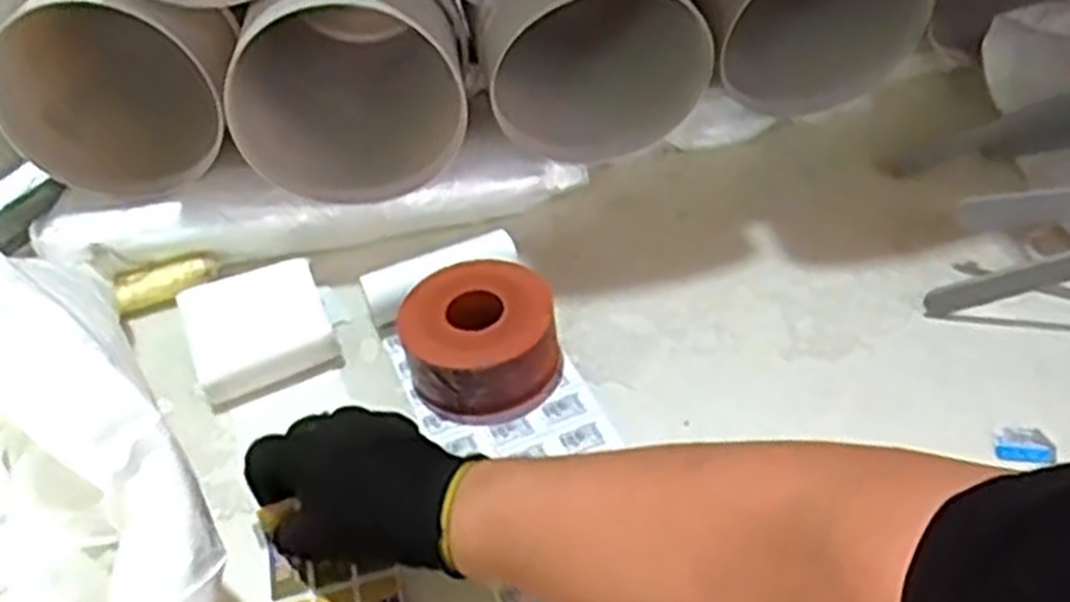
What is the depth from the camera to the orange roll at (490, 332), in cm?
62.4
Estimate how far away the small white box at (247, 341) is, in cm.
66.5
